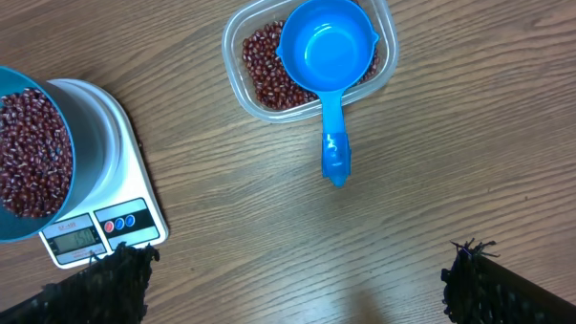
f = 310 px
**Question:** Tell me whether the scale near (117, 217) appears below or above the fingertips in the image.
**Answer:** Above

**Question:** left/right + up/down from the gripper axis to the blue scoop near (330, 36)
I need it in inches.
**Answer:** 1.0 inches to the right / 1.8 inches up

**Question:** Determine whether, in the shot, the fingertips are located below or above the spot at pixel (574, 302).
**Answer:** Above

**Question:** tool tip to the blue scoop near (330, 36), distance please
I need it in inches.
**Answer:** 10.8 inches

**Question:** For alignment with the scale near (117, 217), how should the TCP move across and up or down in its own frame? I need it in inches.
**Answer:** 8.9 inches to the left / 6.2 inches down

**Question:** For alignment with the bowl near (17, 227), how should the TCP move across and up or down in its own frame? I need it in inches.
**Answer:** 11.4 inches to the left / 5.1 inches down

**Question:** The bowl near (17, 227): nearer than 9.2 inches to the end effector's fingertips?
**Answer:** No

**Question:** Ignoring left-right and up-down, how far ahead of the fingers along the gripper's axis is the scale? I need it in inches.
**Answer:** 9.1 inches

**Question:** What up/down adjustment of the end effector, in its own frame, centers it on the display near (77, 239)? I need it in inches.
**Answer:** 7.4 inches down

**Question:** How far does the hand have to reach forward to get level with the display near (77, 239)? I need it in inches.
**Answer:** 8.9 inches

